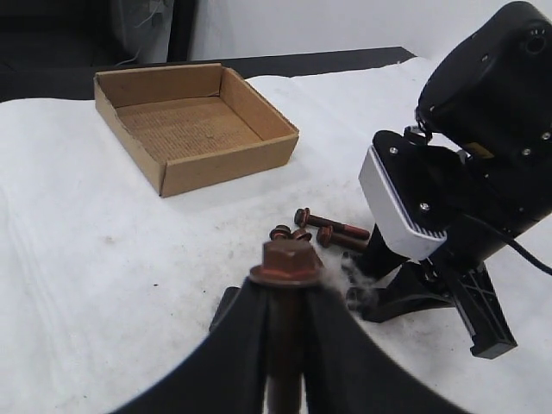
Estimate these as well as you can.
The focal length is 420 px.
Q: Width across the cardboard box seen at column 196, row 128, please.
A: about 6.8 inches
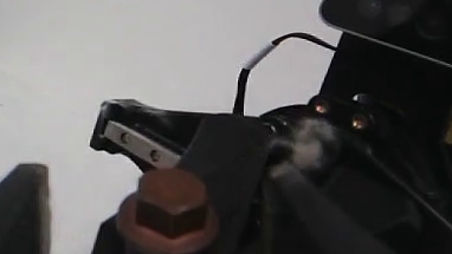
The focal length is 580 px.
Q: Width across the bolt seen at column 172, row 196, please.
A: about 0.6 inches
